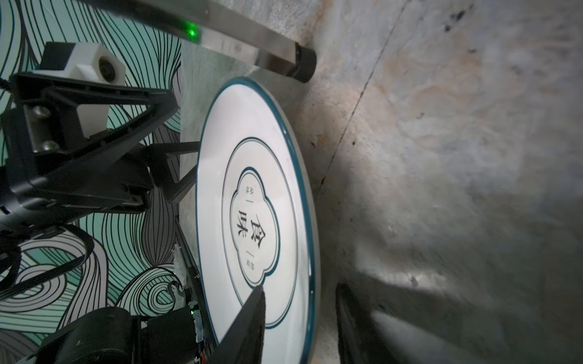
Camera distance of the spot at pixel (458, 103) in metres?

0.060m

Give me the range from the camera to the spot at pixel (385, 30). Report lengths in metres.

0.077m

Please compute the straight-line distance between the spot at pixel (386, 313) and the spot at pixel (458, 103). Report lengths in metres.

0.074m

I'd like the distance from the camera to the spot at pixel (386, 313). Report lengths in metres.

0.079m

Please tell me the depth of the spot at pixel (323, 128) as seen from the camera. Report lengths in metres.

0.103m

